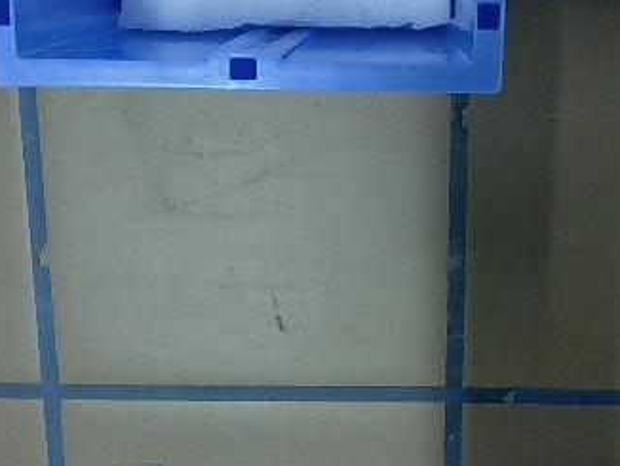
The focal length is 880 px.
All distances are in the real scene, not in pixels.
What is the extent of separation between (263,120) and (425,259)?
0.397ft

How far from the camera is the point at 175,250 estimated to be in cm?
51.4

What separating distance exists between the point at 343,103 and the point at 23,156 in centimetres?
18.3

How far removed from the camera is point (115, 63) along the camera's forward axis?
0.34 m

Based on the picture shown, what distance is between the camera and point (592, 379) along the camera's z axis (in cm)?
51.5

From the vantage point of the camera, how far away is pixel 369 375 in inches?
20.70

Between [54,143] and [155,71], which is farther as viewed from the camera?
[54,143]

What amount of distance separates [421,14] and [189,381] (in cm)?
25.6

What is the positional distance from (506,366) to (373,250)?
105 mm

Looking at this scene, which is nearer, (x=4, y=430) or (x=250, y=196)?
(x=250, y=196)

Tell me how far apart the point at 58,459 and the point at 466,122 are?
320 mm

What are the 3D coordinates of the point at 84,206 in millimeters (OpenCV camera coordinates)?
(-128, -16, 511)

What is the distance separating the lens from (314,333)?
20.52 inches

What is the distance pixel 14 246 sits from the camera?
0.52 metres

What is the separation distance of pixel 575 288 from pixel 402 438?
0.449ft

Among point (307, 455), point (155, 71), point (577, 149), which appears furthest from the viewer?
point (307, 455)

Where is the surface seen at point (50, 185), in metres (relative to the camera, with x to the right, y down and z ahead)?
(-0.147, -0.027, 0.509)

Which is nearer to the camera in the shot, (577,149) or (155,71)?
(155,71)

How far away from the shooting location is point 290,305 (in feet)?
1.70

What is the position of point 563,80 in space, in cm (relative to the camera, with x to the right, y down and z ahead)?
(13.8, -8.3, 46.8)

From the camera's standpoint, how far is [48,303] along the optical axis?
0.53 metres

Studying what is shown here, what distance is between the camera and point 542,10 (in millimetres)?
459

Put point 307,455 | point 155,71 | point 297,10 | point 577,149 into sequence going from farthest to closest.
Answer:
1. point 307,455
2. point 577,149
3. point 297,10
4. point 155,71
